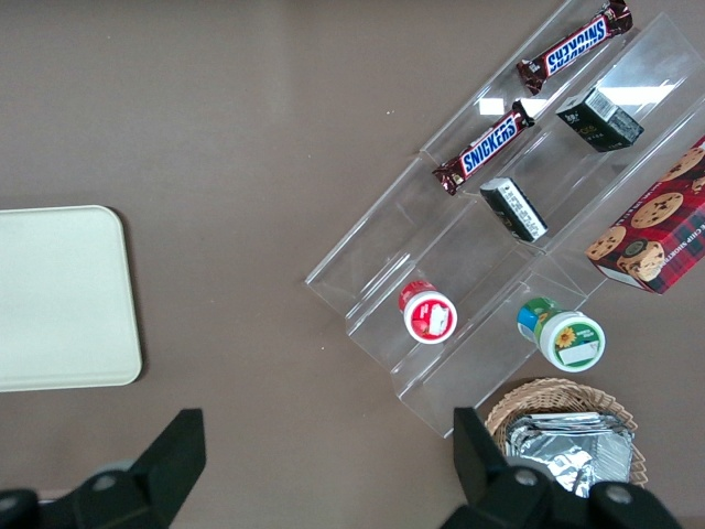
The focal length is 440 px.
Quick check: how far is pixel (403, 81) from pixel (270, 493)? [millimeters]
624 millimeters
What's the distance to pixel (127, 114) from the camera position? [millimeters]
583 millimeters
Can you tell me whether pixel (500, 501) or pixel (144, 302) is closer to the camera?
pixel (500, 501)
Can you tell how far pixel (270, 493) is from the camera? [millimeters]
665 millimeters
whether pixel (503, 497) is farther from the viewer than pixel (361, 389)
no
Measure pixel (361, 389) to pixel (500, 501), straight line. [millimeters]
561 millimeters
Depth reading at pixel (403, 81)? [millimeters]
571 millimeters
Checking: how far is pixel (503, 497) from pixel (144, 302)? [millimeters]
626 millimeters
